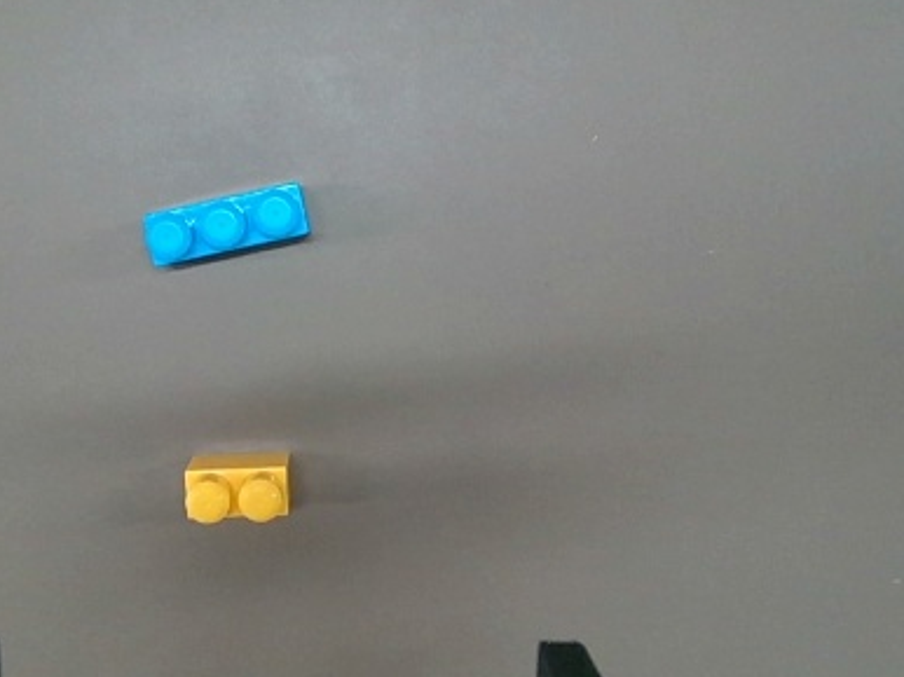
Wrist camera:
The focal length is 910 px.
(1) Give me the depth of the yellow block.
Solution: 54.5 cm.
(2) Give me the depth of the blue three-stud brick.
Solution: 52.7 cm.
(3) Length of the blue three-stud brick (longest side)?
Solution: 9.5 cm.
